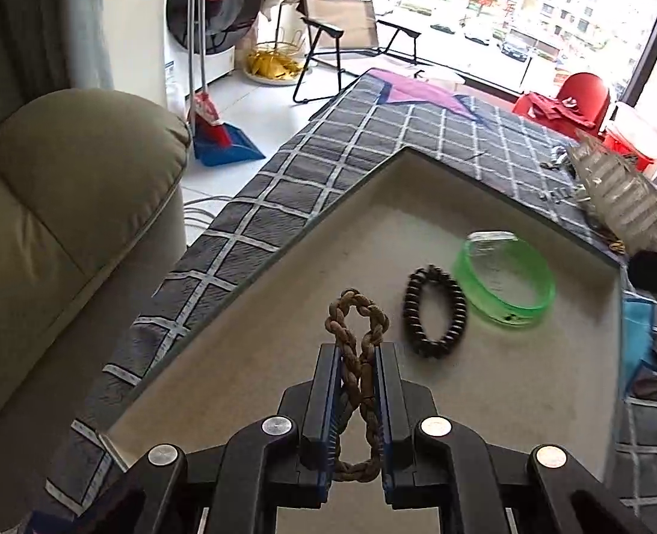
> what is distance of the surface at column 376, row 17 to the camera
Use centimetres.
149.1 cm.
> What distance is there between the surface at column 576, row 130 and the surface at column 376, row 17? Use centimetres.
109.1 cm.
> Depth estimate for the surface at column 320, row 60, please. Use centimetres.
138.1 cm.
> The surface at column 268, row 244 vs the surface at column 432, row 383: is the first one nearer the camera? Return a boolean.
False
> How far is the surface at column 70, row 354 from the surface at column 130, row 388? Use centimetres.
29.7 cm.
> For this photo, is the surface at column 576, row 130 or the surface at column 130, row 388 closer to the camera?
The surface at column 130, row 388.
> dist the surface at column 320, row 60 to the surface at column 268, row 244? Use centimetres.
141.2 cm.
